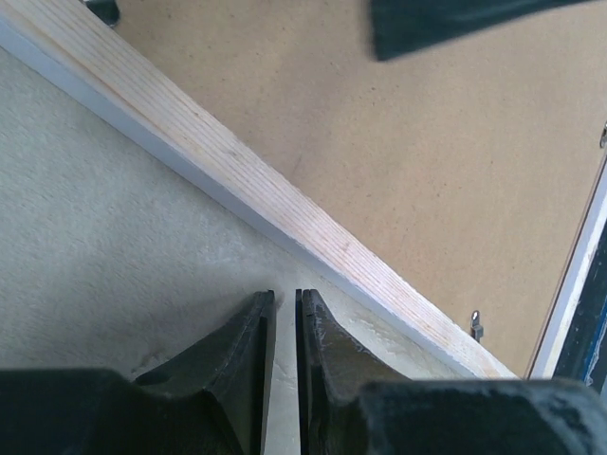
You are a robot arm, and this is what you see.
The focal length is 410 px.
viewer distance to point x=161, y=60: 0.115 m
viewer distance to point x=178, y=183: 0.129 m
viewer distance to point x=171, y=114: 0.106 m
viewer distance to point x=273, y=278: 0.152 m
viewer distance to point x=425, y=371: 0.202 m
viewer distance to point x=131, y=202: 0.121 m
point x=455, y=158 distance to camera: 0.197 m
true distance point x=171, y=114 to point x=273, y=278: 0.071 m
